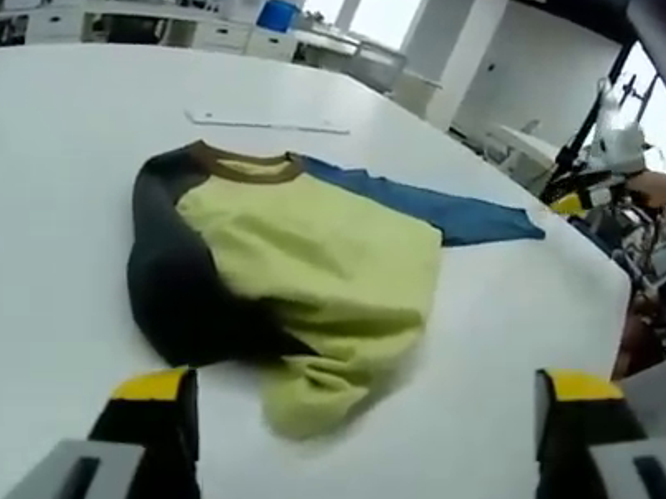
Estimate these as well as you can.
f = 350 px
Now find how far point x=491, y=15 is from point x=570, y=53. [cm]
131.8 cm

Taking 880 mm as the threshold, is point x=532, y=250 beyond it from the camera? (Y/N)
N

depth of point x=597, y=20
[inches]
117.1 in

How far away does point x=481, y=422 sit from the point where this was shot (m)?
0.214 m

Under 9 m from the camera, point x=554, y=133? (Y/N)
Y

